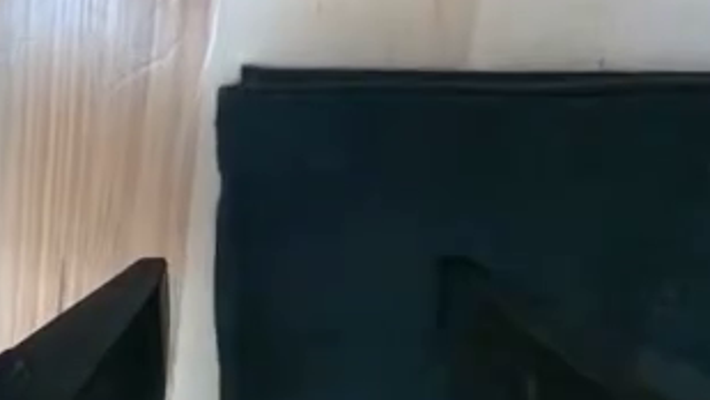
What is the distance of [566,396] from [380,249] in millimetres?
58

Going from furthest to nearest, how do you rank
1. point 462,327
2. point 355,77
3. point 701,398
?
point 355,77 → point 462,327 → point 701,398

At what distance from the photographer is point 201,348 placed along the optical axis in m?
0.136

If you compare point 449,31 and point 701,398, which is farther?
point 449,31

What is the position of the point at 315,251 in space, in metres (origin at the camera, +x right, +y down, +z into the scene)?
(-0.007, 0.009, 0.129)

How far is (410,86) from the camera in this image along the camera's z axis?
0.124 m

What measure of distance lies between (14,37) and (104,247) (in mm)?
40

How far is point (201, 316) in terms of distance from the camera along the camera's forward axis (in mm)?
135

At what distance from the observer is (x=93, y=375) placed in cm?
6.7

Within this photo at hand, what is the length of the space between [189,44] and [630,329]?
9.1 cm

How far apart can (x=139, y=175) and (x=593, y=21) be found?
81 millimetres

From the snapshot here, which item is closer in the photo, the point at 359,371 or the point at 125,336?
the point at 125,336

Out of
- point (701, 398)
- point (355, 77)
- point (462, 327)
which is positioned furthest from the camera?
point (355, 77)

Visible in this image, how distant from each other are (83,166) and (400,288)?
0.059m

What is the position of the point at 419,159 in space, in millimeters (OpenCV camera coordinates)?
(10, -7, 127)

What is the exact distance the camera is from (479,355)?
0.094 metres

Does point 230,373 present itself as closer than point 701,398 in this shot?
No

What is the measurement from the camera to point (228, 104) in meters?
0.121

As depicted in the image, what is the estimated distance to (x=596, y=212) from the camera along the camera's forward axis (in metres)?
0.132

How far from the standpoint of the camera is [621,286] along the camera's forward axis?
0.446ft

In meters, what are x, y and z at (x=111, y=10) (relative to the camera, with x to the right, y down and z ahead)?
(-0.041, -0.032, 0.119)

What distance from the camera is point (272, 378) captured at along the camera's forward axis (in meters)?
0.135
